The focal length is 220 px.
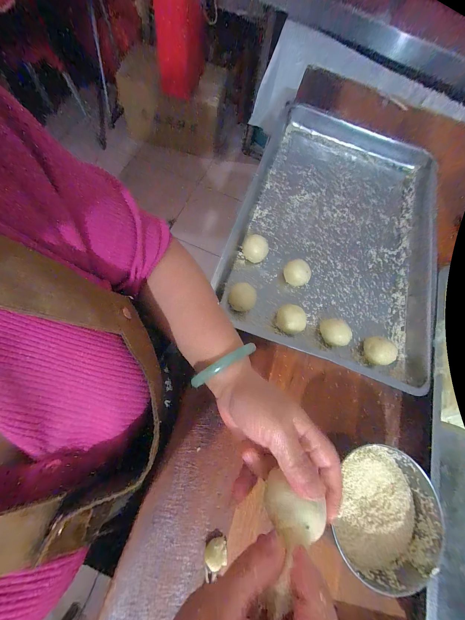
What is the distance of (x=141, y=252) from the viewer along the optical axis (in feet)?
0.738

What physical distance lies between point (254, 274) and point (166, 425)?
291mm

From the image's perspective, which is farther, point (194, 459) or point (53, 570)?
point (194, 459)

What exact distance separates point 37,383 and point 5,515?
68mm

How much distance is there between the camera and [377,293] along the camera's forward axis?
1.396 feet

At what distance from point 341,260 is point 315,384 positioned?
25.1cm

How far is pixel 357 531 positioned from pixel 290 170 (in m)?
0.648

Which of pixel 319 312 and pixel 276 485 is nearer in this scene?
pixel 276 485

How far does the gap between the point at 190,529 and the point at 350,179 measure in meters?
0.740

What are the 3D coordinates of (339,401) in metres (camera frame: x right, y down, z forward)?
(0.183, 0.156, 0.381)

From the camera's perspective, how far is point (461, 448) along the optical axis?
1.176ft

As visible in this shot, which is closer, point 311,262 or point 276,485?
point 276,485

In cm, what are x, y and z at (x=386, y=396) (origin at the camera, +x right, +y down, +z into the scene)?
(25.3, 14.2, 36.7)

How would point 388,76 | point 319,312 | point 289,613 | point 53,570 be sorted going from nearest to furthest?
1. point 289,613
2. point 53,570
3. point 319,312
4. point 388,76

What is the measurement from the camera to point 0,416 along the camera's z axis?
12.8cm

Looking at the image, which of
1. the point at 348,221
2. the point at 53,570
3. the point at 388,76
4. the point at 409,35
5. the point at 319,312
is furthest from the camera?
the point at 388,76

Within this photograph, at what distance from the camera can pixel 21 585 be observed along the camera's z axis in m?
0.136

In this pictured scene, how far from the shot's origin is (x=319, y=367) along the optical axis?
1.250 ft

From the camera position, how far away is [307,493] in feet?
0.503

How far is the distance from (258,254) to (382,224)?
28.0cm

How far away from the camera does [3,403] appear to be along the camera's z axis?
128mm

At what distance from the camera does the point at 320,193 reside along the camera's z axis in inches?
20.36

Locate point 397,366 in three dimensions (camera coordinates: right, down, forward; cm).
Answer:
(28.2, 9.6, 38.2)
